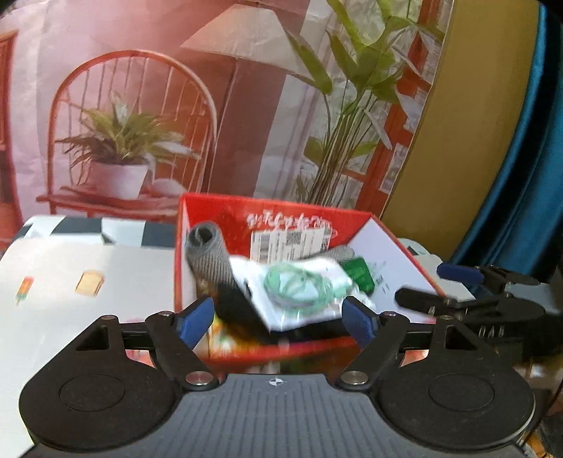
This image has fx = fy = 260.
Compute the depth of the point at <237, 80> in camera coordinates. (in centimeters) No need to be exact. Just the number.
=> 47
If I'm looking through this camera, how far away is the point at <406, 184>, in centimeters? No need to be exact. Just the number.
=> 72
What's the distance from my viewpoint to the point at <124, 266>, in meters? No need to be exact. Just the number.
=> 0.36
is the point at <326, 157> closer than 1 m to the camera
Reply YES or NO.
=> YES
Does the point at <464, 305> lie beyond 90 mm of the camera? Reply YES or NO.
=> YES
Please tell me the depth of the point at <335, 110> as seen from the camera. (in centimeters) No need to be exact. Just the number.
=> 55
